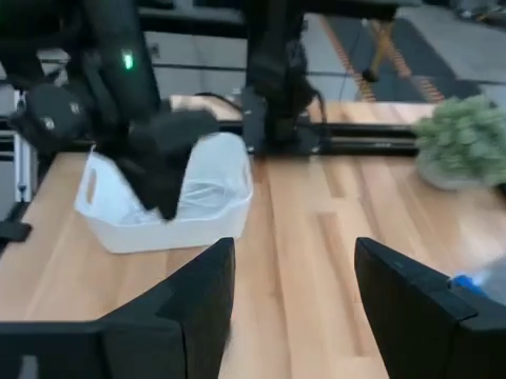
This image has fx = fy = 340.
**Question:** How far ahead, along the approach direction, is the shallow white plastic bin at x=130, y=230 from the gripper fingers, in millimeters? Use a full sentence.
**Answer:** The approach-axis offset between the TCP and the shallow white plastic bin at x=130, y=230 is 253mm.

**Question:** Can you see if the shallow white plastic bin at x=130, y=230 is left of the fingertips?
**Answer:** Yes.

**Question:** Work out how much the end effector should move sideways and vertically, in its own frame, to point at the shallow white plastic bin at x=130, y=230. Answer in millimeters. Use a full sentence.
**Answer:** Aligning the claw with the shallow white plastic bin at x=130, y=230 in gripper coordinates takes 169mm to the left and 123mm down.

